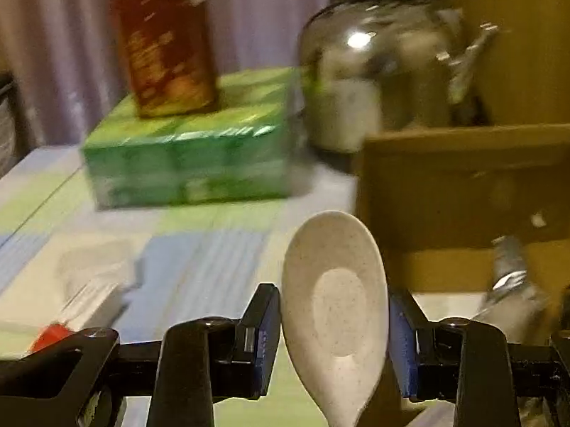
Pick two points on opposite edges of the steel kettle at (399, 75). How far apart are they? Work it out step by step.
True size ≈ 22.8 cm
Opposite edges: (298, 51), (469, 92)
Apparent size = sqrt((469 - 298)^2 + (92 - 51)^2) = 176 px
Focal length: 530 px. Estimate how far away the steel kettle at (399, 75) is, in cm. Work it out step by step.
Depth = focal length * true size / apparent size = 530 * 22.8 / 176 = 68.7 cm
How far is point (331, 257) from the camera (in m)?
0.149
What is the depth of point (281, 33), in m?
1.593
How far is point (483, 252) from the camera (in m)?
0.504
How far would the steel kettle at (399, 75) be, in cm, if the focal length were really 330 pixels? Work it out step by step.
Depth = focal length * true size / apparent size = 330 * 22.8 / 176 = 42.8 cm
